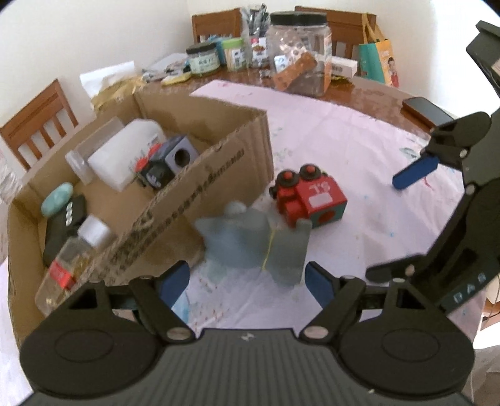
How wide do my fingers need to spread to hold the red toy train?
Answer:
Around 53 millimeters across.
how far away is the red toy train from the camera in this shot
Answer:
Around 177 millimeters.
In this picture, how far from the camera is the cardboard box at (233, 168)?
Answer:
The cardboard box at (233, 168) sits about 162 millimeters away.
what depth is the phone at (421, 107) at
Answer:
278 millimeters or so.
